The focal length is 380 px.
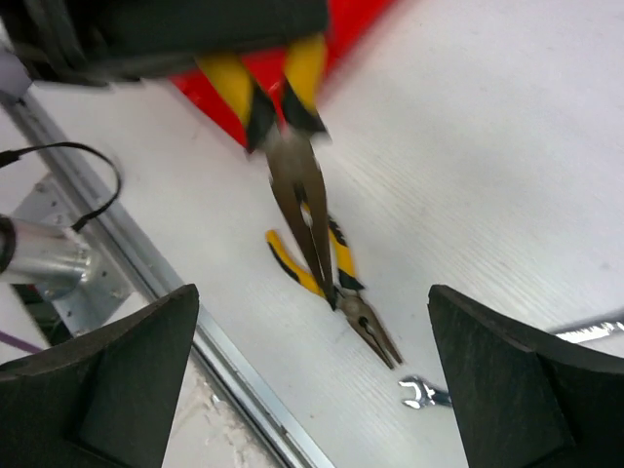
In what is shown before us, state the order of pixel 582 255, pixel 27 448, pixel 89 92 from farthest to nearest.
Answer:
1. pixel 89 92
2. pixel 582 255
3. pixel 27 448

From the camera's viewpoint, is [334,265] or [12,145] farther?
[12,145]

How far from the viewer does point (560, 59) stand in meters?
0.33

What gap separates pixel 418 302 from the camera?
323 millimetres

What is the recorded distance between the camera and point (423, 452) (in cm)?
30.2

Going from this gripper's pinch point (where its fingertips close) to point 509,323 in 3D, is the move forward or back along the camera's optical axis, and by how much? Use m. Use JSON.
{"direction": "back", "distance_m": 0.049}

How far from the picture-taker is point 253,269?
14.57 inches

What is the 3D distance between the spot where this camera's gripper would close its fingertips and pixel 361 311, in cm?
18.5

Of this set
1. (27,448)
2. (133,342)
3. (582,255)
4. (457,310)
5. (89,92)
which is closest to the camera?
(27,448)

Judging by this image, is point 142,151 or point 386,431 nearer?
point 386,431

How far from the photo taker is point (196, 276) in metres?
0.39

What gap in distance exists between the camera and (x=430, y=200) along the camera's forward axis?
0.34m

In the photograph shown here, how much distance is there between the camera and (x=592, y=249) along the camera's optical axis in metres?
0.29

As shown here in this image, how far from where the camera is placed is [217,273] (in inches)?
14.97

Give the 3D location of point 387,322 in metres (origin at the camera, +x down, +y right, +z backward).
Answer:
(0.073, 0.060, -0.327)

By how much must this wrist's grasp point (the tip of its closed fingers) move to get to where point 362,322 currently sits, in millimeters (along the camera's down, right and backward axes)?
(50, 41, -179)

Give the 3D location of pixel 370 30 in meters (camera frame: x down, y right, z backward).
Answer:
(-0.206, 0.053, -0.381)

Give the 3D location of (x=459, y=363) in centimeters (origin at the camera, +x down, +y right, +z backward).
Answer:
(3.9, 4.4, -11.7)

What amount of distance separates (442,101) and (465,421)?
11.91 inches

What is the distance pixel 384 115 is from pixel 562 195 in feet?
0.54

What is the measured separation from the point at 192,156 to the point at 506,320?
0.38 meters

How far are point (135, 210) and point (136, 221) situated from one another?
0.01 metres

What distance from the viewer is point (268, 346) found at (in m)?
0.35

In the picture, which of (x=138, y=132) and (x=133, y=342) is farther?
(x=138, y=132)

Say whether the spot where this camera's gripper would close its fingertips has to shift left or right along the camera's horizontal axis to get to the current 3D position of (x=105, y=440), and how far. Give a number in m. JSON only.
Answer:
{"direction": "left", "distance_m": 0.045}

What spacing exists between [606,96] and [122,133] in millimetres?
488

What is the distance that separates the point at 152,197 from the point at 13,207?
19.4 centimetres
